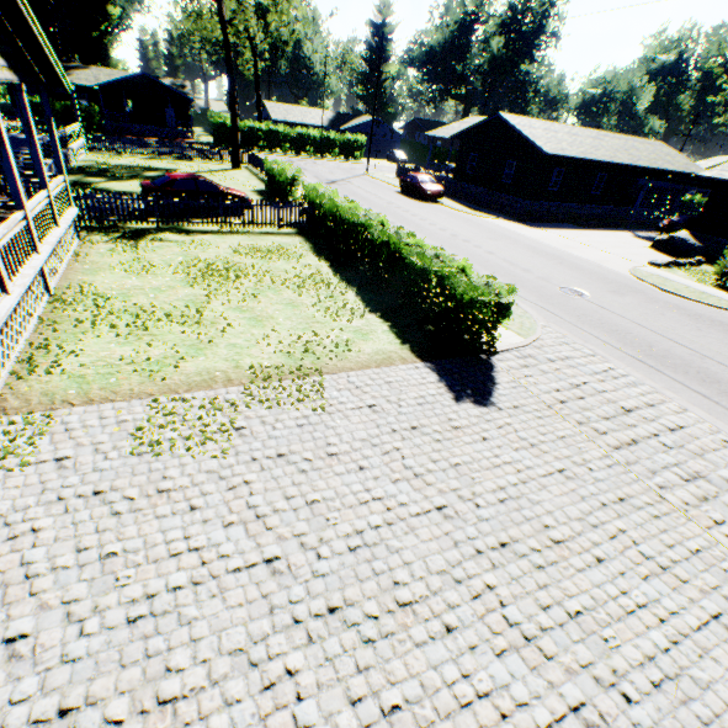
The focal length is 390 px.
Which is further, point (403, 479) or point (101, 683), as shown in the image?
point (403, 479)

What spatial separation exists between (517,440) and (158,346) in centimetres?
760

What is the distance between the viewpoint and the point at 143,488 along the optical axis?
5.49 m

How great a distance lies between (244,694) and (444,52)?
89.4 m

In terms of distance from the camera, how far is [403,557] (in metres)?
5.11

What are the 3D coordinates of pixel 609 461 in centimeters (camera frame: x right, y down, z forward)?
(447, 177, 723)

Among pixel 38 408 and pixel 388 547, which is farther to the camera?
pixel 38 408

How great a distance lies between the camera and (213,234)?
16345 mm

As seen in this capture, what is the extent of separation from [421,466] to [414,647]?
2.69 m

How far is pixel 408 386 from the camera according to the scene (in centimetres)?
851

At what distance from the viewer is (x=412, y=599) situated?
4.67m

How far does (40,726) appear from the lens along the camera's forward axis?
337 cm

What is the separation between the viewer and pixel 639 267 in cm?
2031

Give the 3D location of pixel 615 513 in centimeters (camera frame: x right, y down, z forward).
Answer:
(393, 232, 620)

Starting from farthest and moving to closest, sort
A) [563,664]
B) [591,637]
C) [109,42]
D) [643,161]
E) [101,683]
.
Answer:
[109,42], [643,161], [591,637], [563,664], [101,683]

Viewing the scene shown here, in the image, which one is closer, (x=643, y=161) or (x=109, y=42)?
(x=643, y=161)

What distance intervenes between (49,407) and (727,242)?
3579cm

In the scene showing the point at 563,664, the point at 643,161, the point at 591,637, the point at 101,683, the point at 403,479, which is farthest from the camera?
the point at 643,161

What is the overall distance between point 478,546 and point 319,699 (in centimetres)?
265

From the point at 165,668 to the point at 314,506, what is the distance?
92.2 inches

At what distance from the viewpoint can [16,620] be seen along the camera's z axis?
399 centimetres

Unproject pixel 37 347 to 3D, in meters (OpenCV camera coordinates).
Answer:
(-6.61, -0.33, 7.95)

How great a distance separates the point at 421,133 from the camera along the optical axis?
74.4 meters
